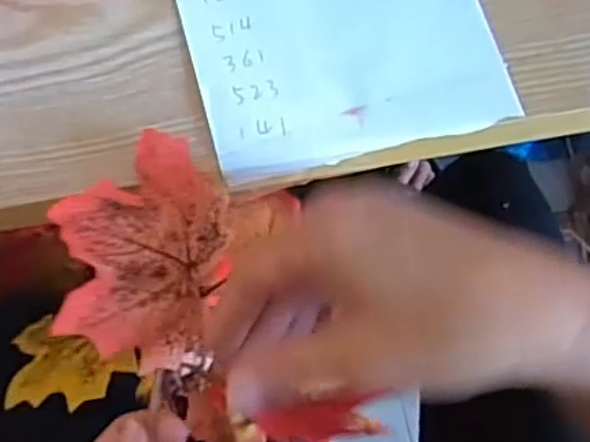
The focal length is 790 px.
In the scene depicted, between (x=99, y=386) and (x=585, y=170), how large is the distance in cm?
90.9

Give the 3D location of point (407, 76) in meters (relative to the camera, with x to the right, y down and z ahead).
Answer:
(0.052, -0.067, 0.359)

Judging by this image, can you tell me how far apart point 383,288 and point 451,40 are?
0.156 m

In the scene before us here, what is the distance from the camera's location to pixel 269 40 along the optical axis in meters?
0.362

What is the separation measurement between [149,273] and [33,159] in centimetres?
7.7

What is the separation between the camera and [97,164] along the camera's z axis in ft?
1.122

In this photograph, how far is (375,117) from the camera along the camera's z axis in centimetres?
35.3

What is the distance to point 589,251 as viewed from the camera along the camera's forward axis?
1022 mm

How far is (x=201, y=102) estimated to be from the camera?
0.351 m

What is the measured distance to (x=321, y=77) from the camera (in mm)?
358

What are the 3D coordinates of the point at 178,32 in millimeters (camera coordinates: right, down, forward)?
(-55, -89, 361)

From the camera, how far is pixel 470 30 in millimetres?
366

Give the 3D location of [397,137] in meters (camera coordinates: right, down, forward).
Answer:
(0.046, -0.038, 0.351)

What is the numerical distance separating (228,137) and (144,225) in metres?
0.056

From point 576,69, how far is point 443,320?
0.565 ft

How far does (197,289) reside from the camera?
1.119 feet

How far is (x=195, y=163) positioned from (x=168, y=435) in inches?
4.46

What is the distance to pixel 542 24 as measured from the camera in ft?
1.208
